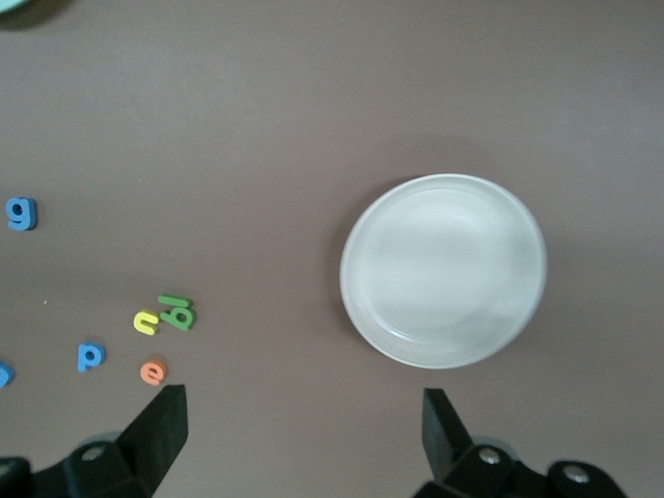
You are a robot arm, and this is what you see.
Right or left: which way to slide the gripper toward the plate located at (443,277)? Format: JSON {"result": "right"}
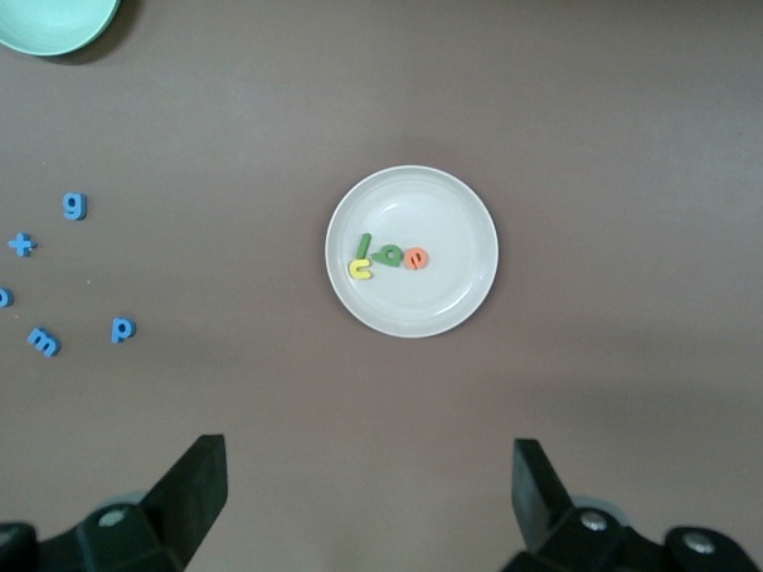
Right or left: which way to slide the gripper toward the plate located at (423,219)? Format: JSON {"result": "right"}
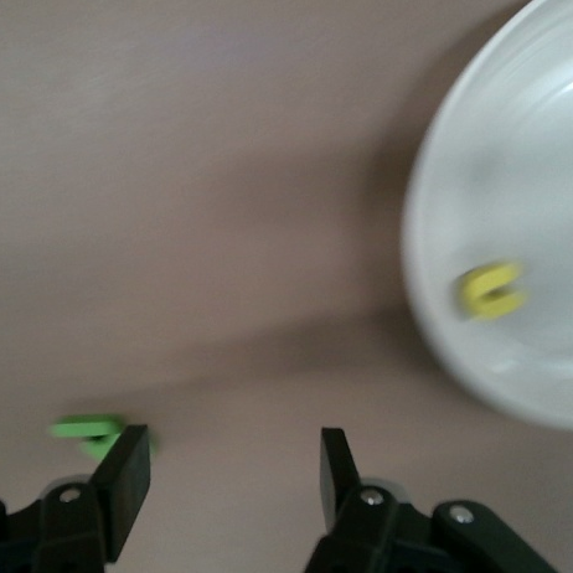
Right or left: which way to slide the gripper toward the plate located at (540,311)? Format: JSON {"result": "right"}
